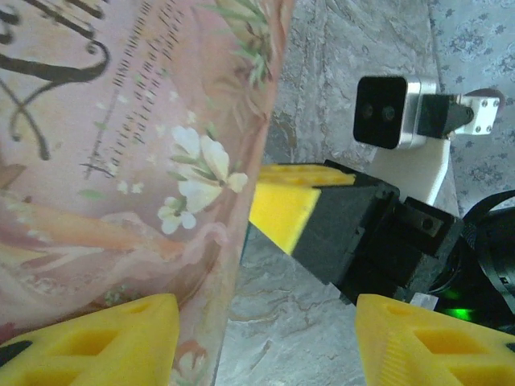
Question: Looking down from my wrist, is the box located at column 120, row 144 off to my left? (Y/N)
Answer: Y.

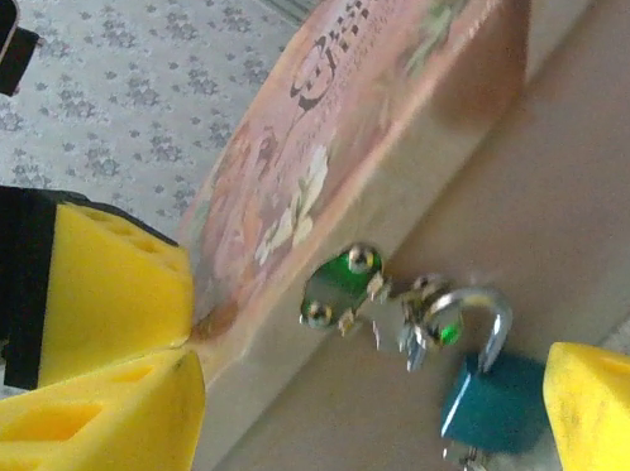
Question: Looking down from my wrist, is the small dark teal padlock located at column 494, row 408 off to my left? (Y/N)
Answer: N.

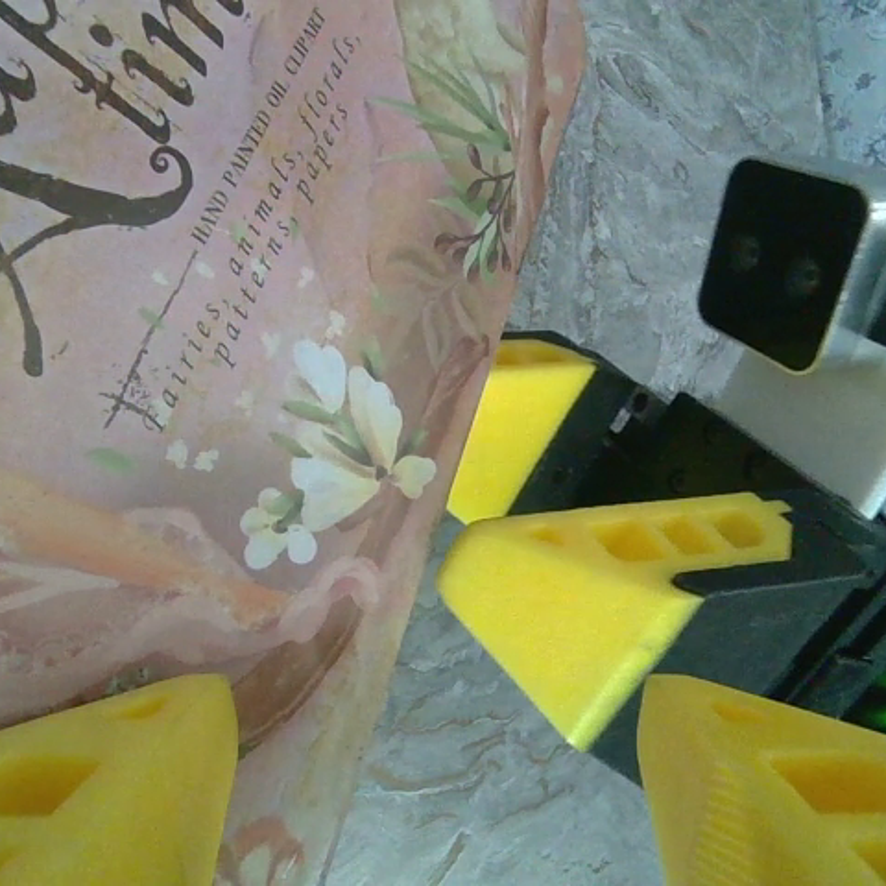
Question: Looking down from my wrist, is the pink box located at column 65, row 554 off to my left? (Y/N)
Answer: Y.

